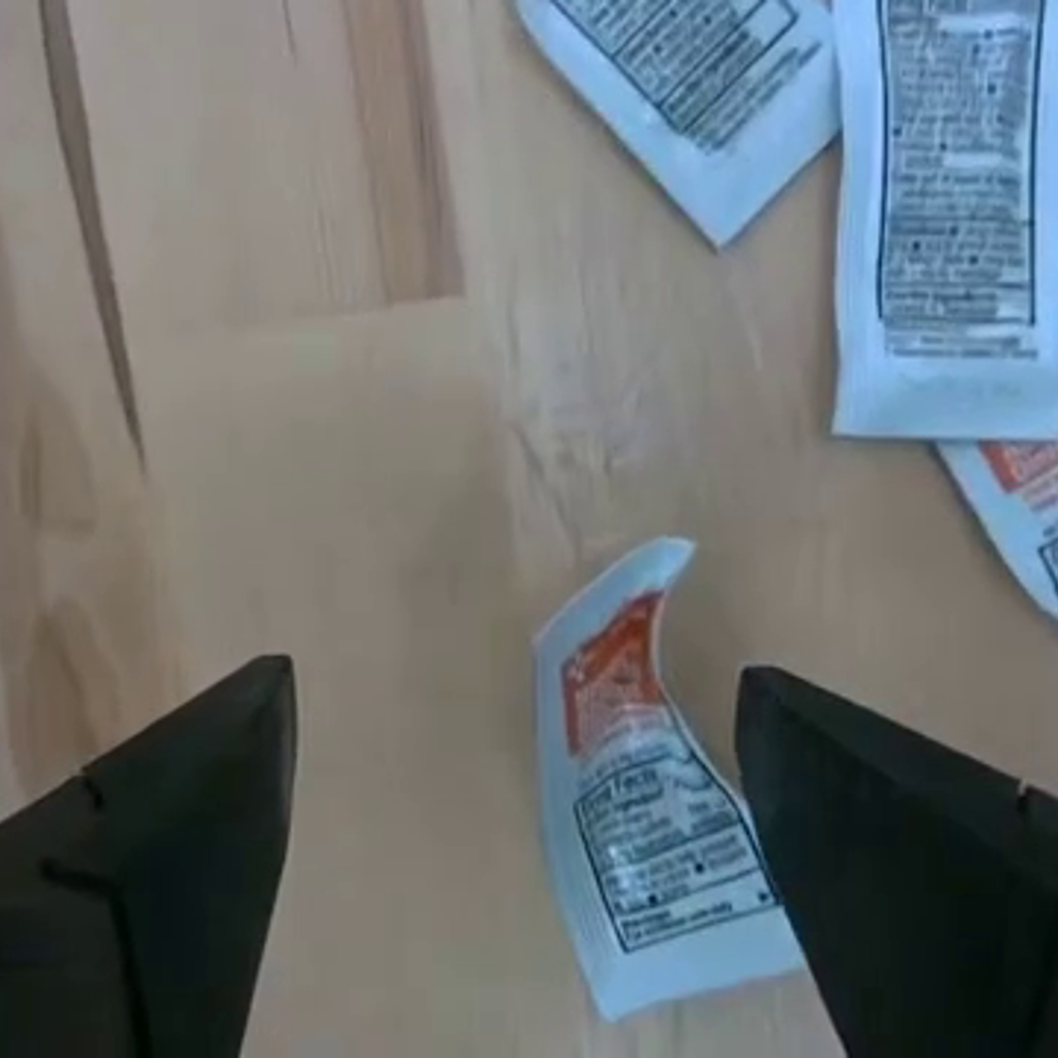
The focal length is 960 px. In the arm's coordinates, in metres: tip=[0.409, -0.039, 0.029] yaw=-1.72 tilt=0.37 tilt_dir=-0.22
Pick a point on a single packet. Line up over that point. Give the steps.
Single packet: at (653, 794)
Spot straight below the gripper: (514, 686)
Offset right in the image ~ 0.018 m
Offset up in the image ~ -0.015 m
Image right, in the arm's axes = (cos(yaw), sin(yaw)) = (cos(-1.72), sin(-1.72)) = (-0.149, -0.989)
Image up, in the arm's axes = (-sin(yaw), cos(yaw)) = (0.989, -0.149)
Move = offset right * image right + offset up * image up = 0.018 * (-0.149, -0.989) + (-0.015) * (0.989, -0.149) = (-0.018, -0.016) m
Goal = tip + move = (0.409, -0.039) + (-0.018, -0.016) = (0.391, -0.055) m
Distance to move = sqrt((-0.018)**2 + (-0.016)**2) = 0.024 m
Lined up to begin with (within 0.02 m)? 0.024 >= 0.02, so no
